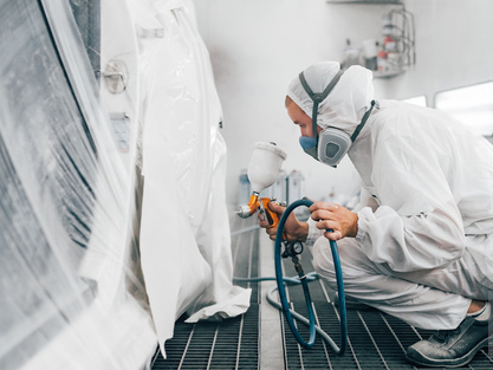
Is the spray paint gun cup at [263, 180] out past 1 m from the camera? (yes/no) yes
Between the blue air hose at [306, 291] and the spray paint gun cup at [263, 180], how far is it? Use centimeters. 32.2
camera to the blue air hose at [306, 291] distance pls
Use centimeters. 176.3
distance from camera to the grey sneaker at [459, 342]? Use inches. 63.9
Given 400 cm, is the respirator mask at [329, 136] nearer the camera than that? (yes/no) yes
